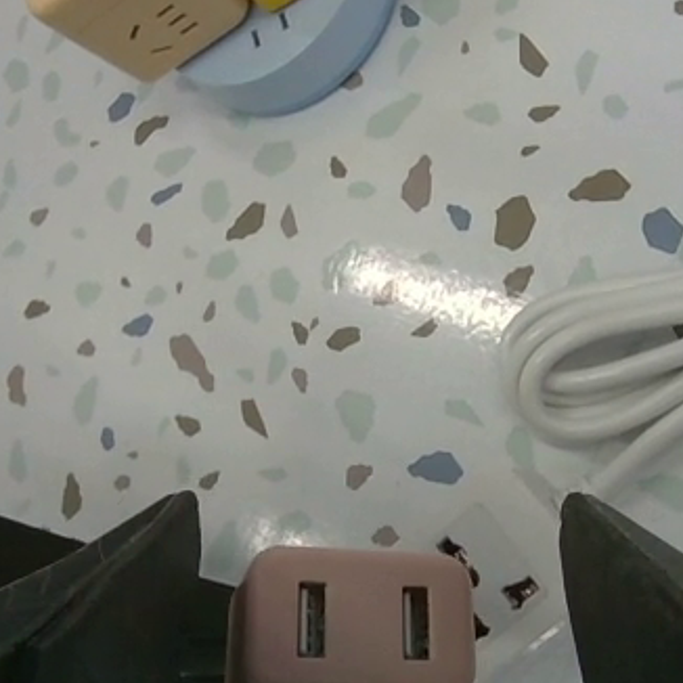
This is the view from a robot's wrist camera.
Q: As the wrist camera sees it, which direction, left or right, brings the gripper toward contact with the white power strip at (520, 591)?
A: right
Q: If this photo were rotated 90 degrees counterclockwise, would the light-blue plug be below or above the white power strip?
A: below
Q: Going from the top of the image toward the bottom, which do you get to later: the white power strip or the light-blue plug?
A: the white power strip
